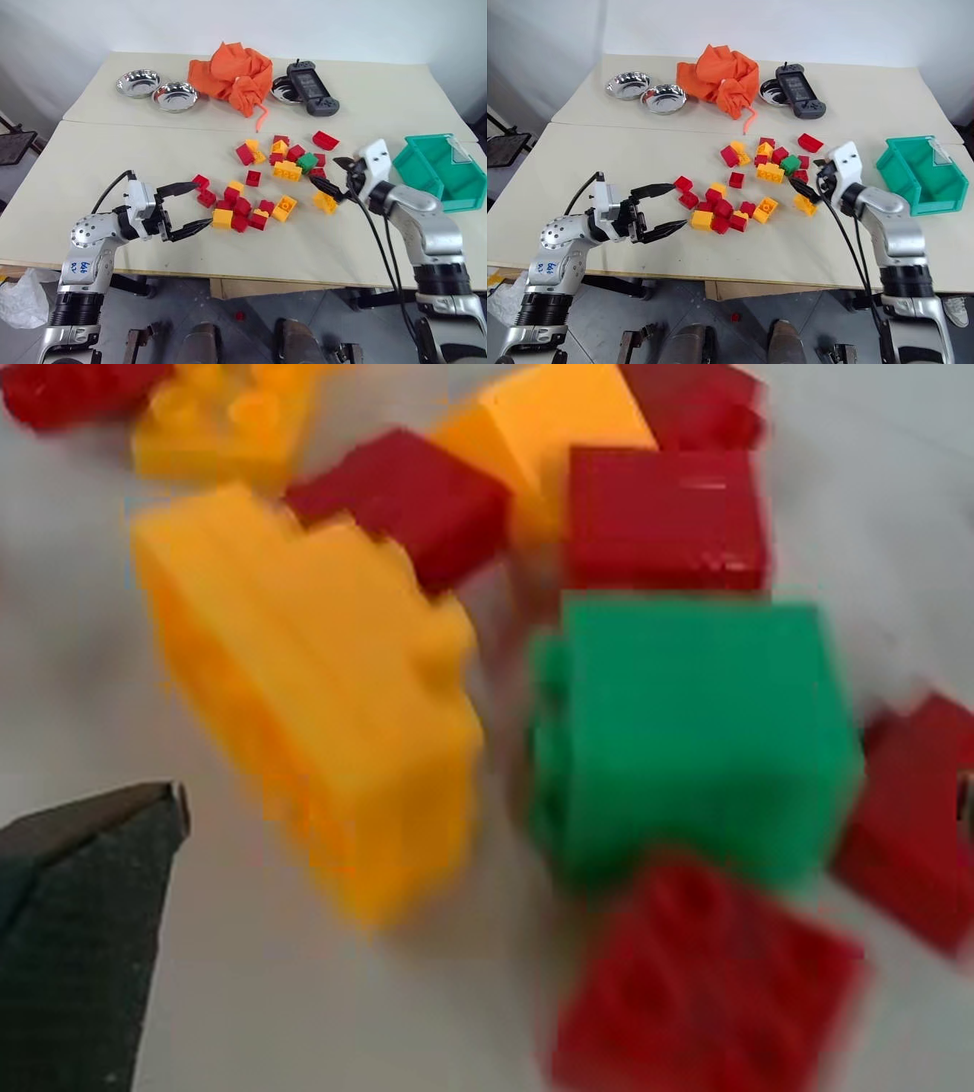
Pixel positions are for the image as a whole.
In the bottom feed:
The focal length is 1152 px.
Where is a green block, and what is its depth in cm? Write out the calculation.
Position in the image: (692, 732)
Edge pixels: (527, 743), (860, 743)
Size in the image = 860 - 527 = 333 px
True size ≈ 4.7 cm
Distance = focal length * true size / size in the image = 1152 * 4.7 / 333 = 16.3 cm
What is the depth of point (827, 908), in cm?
17.7
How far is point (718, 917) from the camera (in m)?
0.15
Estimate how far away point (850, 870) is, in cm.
17.7
